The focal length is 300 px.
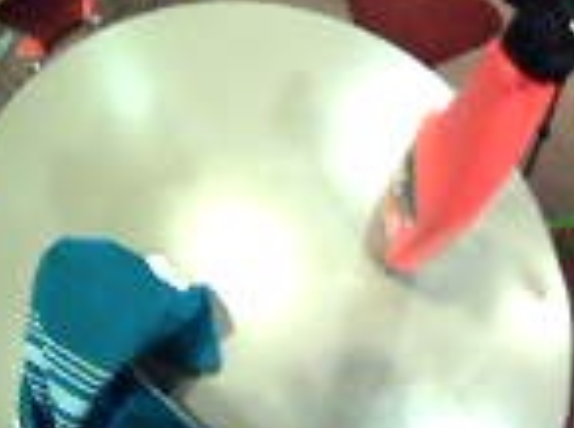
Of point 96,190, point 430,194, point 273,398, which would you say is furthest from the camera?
point 96,190

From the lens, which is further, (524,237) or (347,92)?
(347,92)

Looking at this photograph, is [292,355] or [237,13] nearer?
[292,355]

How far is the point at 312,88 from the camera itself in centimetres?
35.5

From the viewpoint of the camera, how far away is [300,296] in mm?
270

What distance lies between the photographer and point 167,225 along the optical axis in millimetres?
310

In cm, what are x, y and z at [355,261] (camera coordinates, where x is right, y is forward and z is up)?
(6.3, 27.5, -4.5)

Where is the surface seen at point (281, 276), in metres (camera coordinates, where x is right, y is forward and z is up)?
(-0.006, 0.278, -0.059)

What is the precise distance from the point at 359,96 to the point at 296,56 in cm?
11.2

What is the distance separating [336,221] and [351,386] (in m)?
0.154

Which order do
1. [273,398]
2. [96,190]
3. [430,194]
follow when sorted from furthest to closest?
[96,190] > [273,398] > [430,194]

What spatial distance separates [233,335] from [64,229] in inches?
9.42

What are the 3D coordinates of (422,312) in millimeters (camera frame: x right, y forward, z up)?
(120, 249, -93)

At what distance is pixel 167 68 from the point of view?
0.398 metres

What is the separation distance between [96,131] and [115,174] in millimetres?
88

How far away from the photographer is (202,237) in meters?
0.301

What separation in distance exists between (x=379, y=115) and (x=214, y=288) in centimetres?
26.3

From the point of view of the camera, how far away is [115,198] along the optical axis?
329mm

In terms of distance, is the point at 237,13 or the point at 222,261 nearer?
the point at 222,261

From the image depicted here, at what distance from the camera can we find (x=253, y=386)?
24.6 cm

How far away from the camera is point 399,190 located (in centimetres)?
20.7

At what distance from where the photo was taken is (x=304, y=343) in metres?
0.255

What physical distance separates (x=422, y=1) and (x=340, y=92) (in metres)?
0.458
